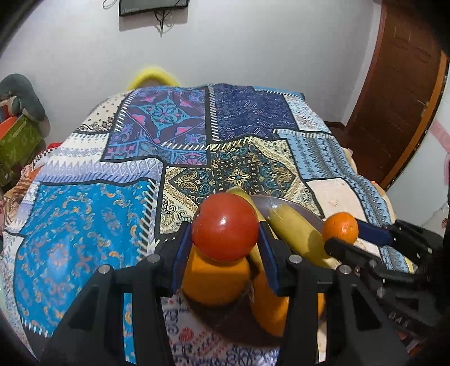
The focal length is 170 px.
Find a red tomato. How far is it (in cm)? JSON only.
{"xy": [225, 220], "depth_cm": 9.8}
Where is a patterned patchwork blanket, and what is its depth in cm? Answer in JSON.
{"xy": [135, 172], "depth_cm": 23.7}
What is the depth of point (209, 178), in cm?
26.7
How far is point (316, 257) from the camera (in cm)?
15.0
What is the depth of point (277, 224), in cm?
19.0
